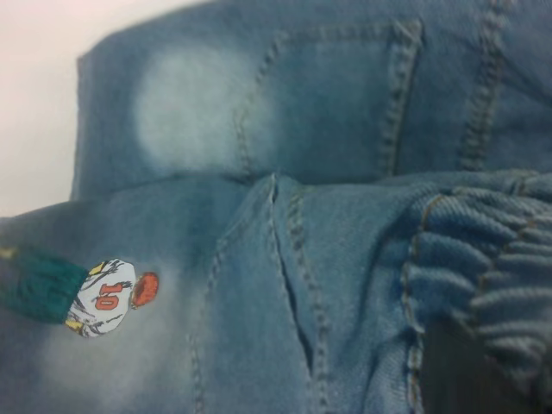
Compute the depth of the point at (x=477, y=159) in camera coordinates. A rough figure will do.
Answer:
approx. 29 cm
